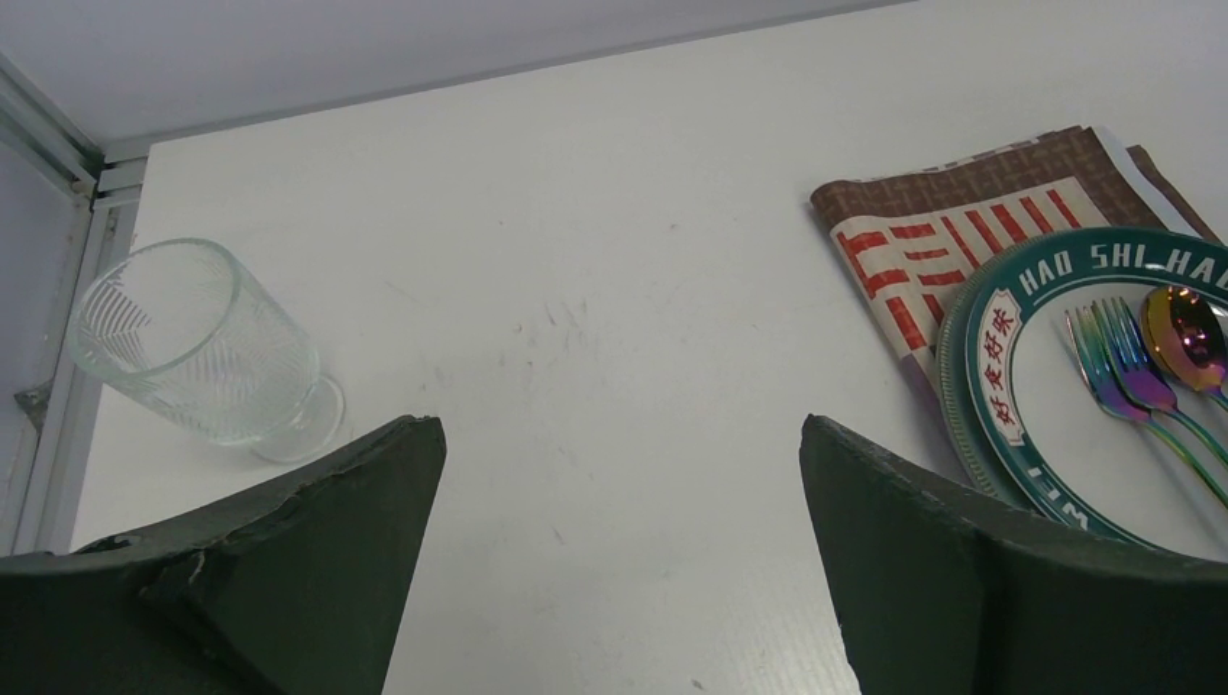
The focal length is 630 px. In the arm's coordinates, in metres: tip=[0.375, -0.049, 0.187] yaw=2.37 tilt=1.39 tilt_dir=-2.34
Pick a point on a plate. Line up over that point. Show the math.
Plate: at (1098, 474)
Spot straight below the gripper: (631, 568)
Gap right in the picture ≈ 0.216 m
Gap up in the picture ≈ 0.034 m
Picture right, in the arm's axes = (cos(yaw), sin(yaw)) = (cos(2.37), sin(2.37)) = (-0.717, 0.697)
Picture up, in the arm's axes = (-sin(yaw), cos(yaw)) = (-0.697, -0.717)
Move = gap right × picture right + gap up × picture up = 0.216 × (-0.717, 0.697) + 0.034 × (-0.697, -0.717) = (-0.179, 0.126) m
Target = tip + move = (0.375, -0.049) + (-0.179, 0.126) = (0.196, 0.077) m
Distance to move = √((-0.179)² + 0.126²) = 0.219 m
Lined up to begin with (within 0.02 m)? 0.219 ≥ 0.02, so no
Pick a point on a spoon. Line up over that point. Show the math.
Spoon: at (1183, 333)
Spot straight below the gripper: (631, 568)
Gap right in the picture ≈ 0.272 m
Gap up in the picture ≈ 0.099 m
Picture right, in the arm's axes = (cos(yaw), sin(yaw)) = (cos(2.37), sin(2.37)) = (-0.717, 0.697)
Picture up, in the arm's axes = (-sin(yaw), cos(yaw)) = (-0.697, -0.717)
Move = gap right × picture right + gap up × picture up = 0.272 × (-0.717, 0.697) + 0.099 × (-0.697, -0.717) = (-0.264, 0.119) m
Target = tip + move = (0.375, -0.049) + (-0.264, 0.119) = (0.111, 0.070) m
Distance to move = √((-0.264)² + 0.119²) = 0.290 m
Lined up to begin with (within 0.02 m)? 0.290 ≥ 0.02, so no
